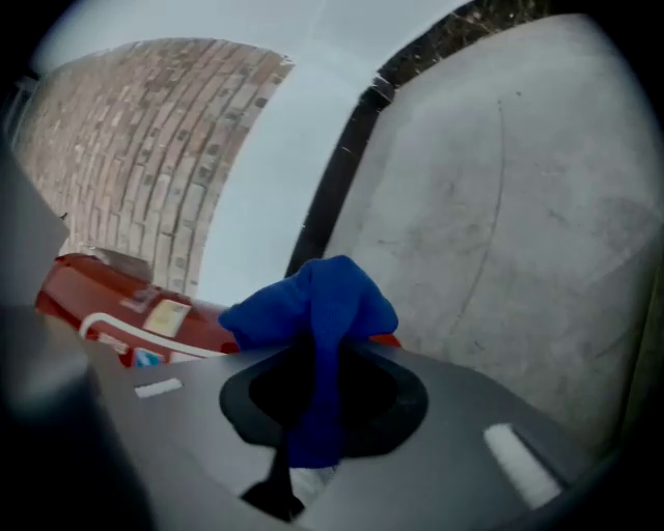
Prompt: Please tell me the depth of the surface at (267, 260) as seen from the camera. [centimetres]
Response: Roughly 44.1 cm

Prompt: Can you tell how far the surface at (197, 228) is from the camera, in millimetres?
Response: Roughly 368 mm

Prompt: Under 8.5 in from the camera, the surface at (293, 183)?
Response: No

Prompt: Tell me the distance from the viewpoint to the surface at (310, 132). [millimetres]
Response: Roughly 375 mm

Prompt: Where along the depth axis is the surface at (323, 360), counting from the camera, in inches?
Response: Roughly 3.4 in

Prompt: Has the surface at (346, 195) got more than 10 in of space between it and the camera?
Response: Yes

